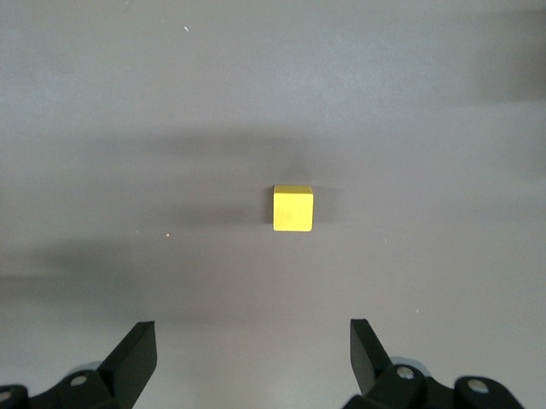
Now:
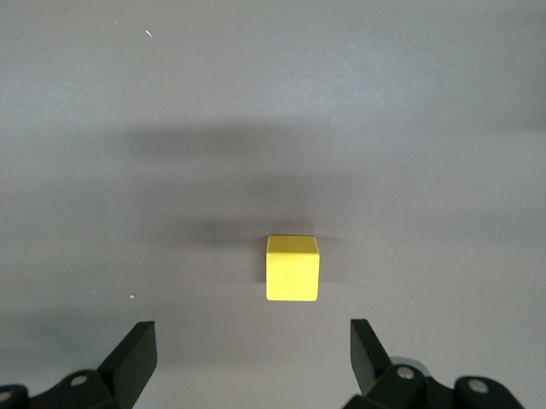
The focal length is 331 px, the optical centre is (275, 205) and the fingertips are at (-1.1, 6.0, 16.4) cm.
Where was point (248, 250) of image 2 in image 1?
[258, 197]
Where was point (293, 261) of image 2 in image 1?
[293, 200]
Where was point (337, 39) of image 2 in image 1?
[327, 34]
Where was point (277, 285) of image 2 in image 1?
[281, 218]
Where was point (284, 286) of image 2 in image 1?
[287, 219]
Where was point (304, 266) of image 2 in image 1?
[301, 203]
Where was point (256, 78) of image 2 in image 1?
[266, 63]
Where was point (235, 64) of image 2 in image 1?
[251, 52]
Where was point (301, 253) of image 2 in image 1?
[300, 193]
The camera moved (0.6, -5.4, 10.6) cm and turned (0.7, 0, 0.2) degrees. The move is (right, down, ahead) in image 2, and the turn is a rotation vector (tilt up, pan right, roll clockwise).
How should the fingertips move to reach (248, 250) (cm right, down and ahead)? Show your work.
Same point in image 1: (258, 197)
Lens distortion: small
Without the rotation = (258, 197) rotated by (-0.7, 0, -0.2) degrees = (258, 201)
Parallax in y = 201 - 250 = -49 px
Pixels from centre = 201 - 205 = -4 px
Depth = (focal length * move down - pixels from centre * move ahead) / parallax = (331 * (-5.4) - (-4) * 10.6) / (-49) = (-1787.4 - (-42.4)) / (-49) = -1745 / (-49) = 35.6 cm
Right of the camera = (x - centre x) * depth / focal length = (248 - 275) * 35.6 / 331 = -2.9 cm
Down from the camera = (y - centre y) * depth / focal length = (250 - 205) * 35.6 / 331 = 4.8 cm
Offset = (right, down, depth) - fingertips = (-2.9, 4.8, 35.6) - (-1.1, 6.0, 16.4) = (-1.8, -1.2, 19.2) cm
Would closing now pinch that exact spot? no
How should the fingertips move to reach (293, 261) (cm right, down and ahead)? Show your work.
Same point in image 1: (293, 200)
Lens distortion: small
Without the rotation = (293, 200) rotated by (-0.7, 0, -0.2) degrees = (293, 204)
Parallax in y = 204 - 261 = -57 px
Pixels from centre = 204 - 205 = -1 px
Depth = (focal length * move down - pixels from centre * move ahead) / parallax = (331 * (-5.4) - (-1) * 10.6) / (-57) = (-1787.4 - (-10.6)) / (-57) = -1776.8 / (-57) = 31.2 cm
Right of the camera = (x - centre x) * depth / focal length = (293 - 275) * 31.2 / 331 = 1.7 cm
Down from the camera = (y - centre y) * depth / focal length = (261 - 205) * 31.2 / 331 = 5.3 cm
Offset = (right, down, depth) - fingertips = (1.7, 5.3, 31.2) - (-1.1, 6.0, 16.4) = (2.8, -0.7, 14.8) cm
Would closing now pinch that exact spot? no
